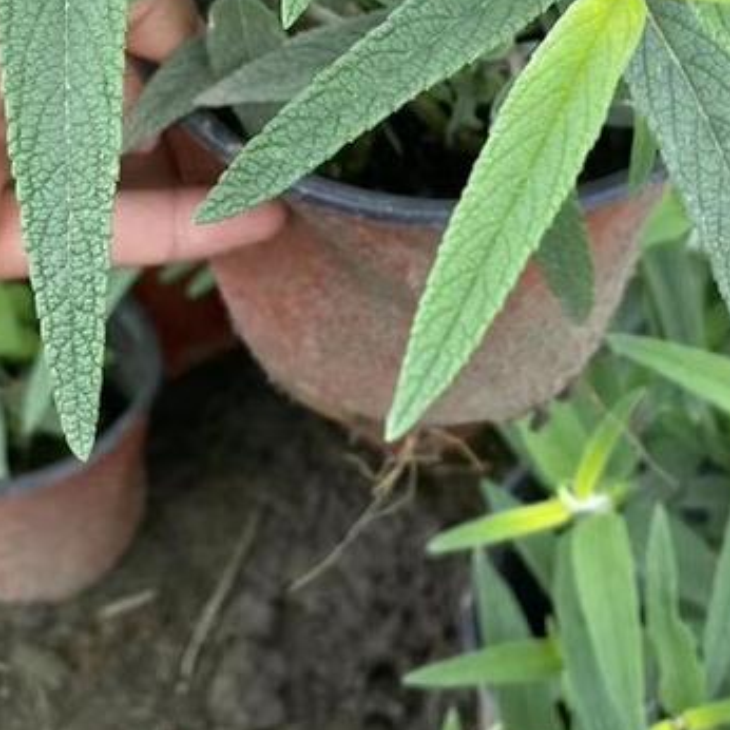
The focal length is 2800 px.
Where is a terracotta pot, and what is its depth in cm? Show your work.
Pixel: (378, 285)
Edge pixels: (220, 285), (612, 313)
Apparent size = sqrt((612 - 220)^2 + (313 - 285)^2) = 393 px
Physical size ≈ 11.4 cm
Depth = focal length * physical size / apparent size = 2800 * 11.4 / 393 = 81.2 cm
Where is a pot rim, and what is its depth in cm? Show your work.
Pixel: (382, 197)
Edge pixels: (180, 123), (657, 182)
Apparent size = sqrt((657 - 180)^2 + (182 - 123)^2) = 481 px
Physical size ≈ 12.4 cm
Depth = focal length * physical size / apparent size = 2800 * 12.4 / 481 = 72.2 cm
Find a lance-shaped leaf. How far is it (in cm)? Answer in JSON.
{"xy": [64, 41], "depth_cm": 59.6}
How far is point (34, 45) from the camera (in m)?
0.596
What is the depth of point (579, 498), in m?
0.948
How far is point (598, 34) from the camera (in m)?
0.609
